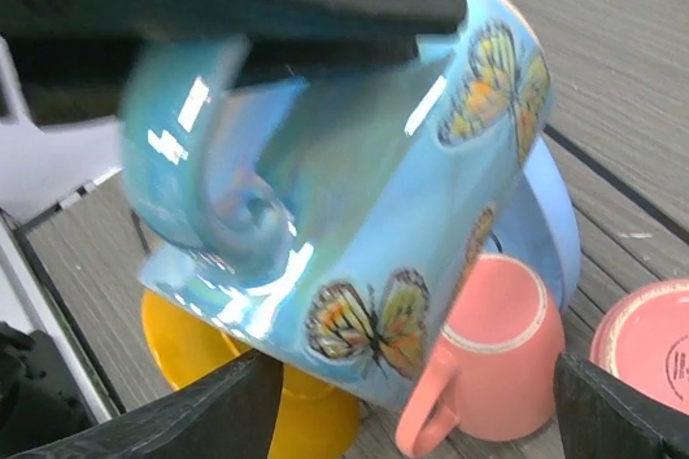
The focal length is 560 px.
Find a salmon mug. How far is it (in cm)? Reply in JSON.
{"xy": [484, 396], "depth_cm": 29.2}
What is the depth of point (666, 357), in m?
0.237
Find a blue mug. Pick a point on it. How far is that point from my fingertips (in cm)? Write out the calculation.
Where the fingertips would meet: pixel (413, 363), depth ≈ 14.9 cm
Blue mug: pixel (319, 187), depth ≈ 12.6 cm
Ahead = object depth - fingertip depth = 12.6 - 14.9 = -2.3 cm
Right of the fingertips ≈ -2.1 cm
Down from the fingertips ≈ -4.2 cm
Straight-line distance = √(ahead² + right² + down²) = √((-2.3)² + (-2.1)² + (-4.2)²) = 5.2 cm
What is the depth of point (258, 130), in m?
0.123
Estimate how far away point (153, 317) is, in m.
0.285
